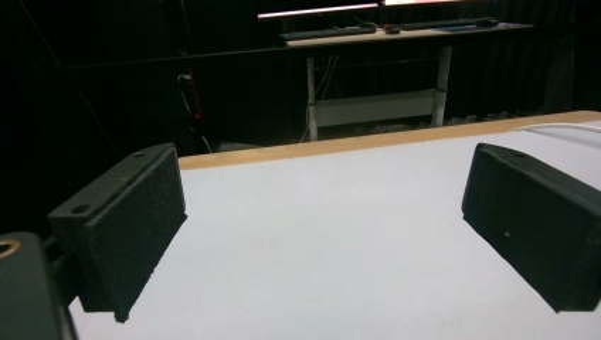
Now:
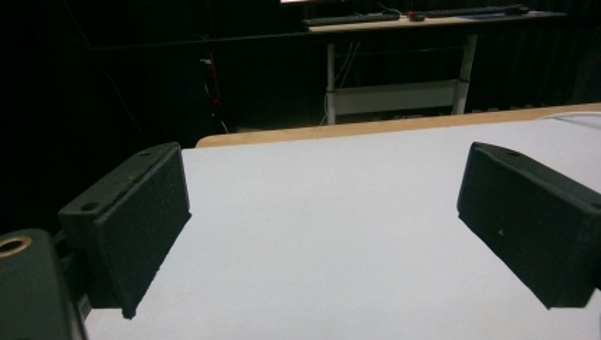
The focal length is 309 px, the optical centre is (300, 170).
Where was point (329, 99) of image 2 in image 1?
[310, 112]
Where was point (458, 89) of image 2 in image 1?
[436, 99]
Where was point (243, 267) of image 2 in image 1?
[207, 306]
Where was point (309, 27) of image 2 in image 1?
[287, 41]
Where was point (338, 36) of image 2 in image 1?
[315, 50]
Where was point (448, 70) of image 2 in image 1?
[426, 80]
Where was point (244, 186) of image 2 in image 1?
[214, 212]
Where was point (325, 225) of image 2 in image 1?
[297, 254]
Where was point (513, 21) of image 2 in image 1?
[485, 33]
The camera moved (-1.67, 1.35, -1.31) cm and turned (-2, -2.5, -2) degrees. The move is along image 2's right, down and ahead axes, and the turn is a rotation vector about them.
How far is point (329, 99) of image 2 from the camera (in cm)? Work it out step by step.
Match in image 1: (310, 112)
Lens distortion: small
With the camera's turn undone = (310, 112) rotated by (2, 2.5, 2) degrees = (326, 101)
Shift in x = 326 - 329 = -3 px, too small to triangulate
Estimated depth ≈ 177.1 cm
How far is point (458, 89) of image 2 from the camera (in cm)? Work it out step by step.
Match in image 1: (436, 99)
Lens distortion: small
With the camera's turn undone = (436, 99) rotated by (2, 2.5, 2) degrees = (456, 91)
Shift in x = 456 - 458 = -2 px, too small to triangulate
Estimated depth ≈ 170.2 cm
